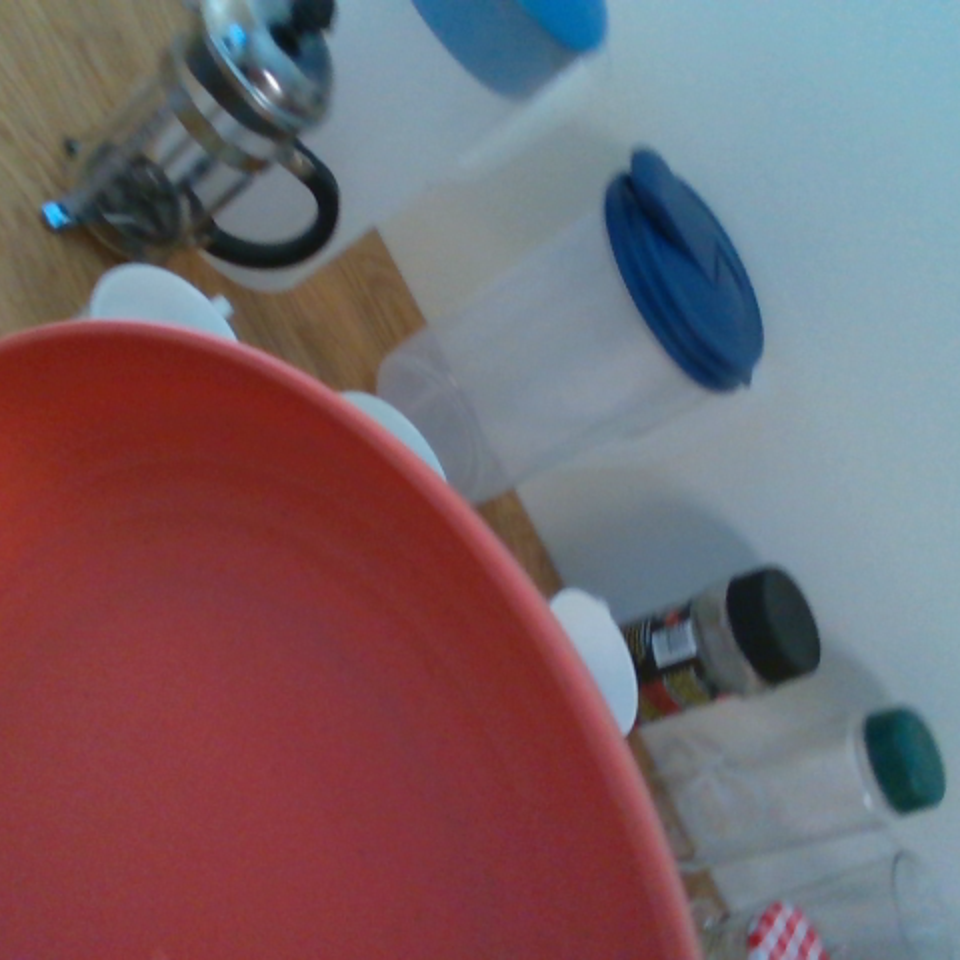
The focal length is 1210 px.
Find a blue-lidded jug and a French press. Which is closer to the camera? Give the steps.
Blue-lidded jug: pixel (603, 341), depth ≈ 64.3 cm
French press: pixel (211, 119), depth ≈ 56.2 cm
Depths: 56.2 < 64.3
Answer: French press
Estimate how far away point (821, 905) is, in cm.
71.3
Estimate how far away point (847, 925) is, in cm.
70.2
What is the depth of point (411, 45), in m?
0.595
